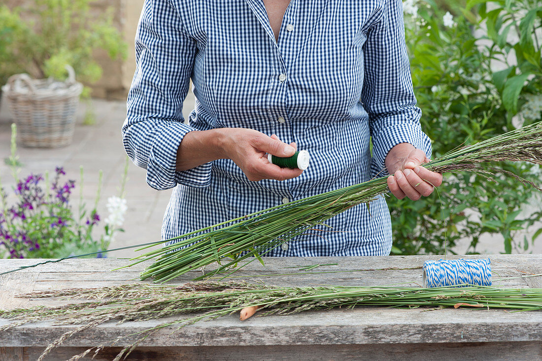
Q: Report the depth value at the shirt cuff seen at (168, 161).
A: Roughly 141 cm
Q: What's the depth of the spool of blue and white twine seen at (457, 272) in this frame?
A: Roughly 128 cm
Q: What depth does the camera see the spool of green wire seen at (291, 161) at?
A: Roughly 128 cm
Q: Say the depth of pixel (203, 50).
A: Roughly 146 cm
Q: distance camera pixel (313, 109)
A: Roughly 145 cm
